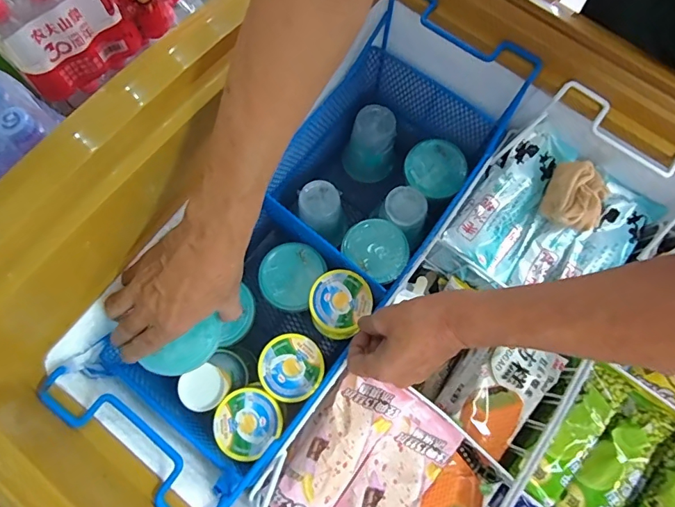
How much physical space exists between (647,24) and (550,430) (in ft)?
1.498

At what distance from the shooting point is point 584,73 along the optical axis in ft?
1.562

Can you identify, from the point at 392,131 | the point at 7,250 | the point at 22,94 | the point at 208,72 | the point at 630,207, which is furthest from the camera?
the point at 392,131

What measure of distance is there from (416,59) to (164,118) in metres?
0.359

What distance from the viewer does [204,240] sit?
1.138 feet

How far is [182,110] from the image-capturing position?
36.5 centimetres

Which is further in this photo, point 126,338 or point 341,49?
point 126,338

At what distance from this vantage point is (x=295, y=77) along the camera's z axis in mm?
314

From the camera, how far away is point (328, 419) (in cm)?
48.0

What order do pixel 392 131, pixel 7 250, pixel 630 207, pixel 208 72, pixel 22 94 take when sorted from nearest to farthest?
pixel 7 250 < pixel 208 72 < pixel 22 94 < pixel 630 207 < pixel 392 131

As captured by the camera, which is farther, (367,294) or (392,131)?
(392,131)

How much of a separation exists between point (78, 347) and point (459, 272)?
44.4 cm

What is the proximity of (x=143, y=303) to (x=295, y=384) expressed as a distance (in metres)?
0.208

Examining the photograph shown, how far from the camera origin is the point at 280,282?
57.9 centimetres

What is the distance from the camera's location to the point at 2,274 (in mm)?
312

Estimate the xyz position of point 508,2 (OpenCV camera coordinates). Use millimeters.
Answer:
(188, -278, 485)

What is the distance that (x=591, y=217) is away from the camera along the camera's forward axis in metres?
0.495

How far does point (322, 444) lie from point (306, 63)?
37.1cm

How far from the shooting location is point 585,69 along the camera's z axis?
1.560 ft

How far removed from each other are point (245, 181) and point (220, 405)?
29.0cm

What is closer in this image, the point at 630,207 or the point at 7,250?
the point at 7,250

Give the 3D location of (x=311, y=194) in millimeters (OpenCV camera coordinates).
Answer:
(-37, -83, 609)

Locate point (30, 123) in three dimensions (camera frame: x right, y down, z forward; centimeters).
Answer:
(-30.8, -13.0, 42.4)
